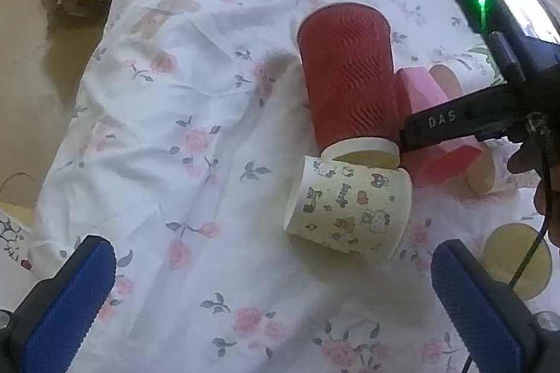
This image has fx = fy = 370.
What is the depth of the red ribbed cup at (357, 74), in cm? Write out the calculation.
Actual size ≈ 6.8 cm
Edges: (306, 80), (393, 70)
Size in pixels = √((393 - 306)² + (80 - 70)²) = 88 px
Distance from the camera = focal length × actual size / size in pixels = 370 × 6.8 / 88 = 28.6 cm
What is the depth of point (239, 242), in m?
0.241
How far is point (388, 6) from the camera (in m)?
0.425
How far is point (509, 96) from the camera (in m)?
0.168
